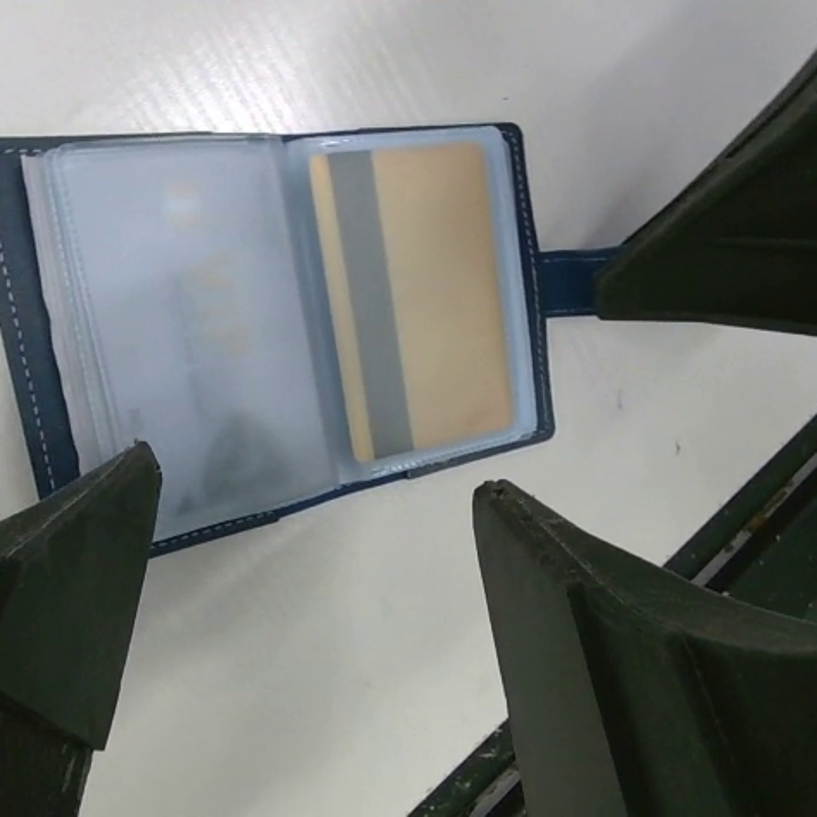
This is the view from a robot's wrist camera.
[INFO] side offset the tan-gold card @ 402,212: right by 0.9 in
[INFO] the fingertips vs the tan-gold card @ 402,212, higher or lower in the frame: lower
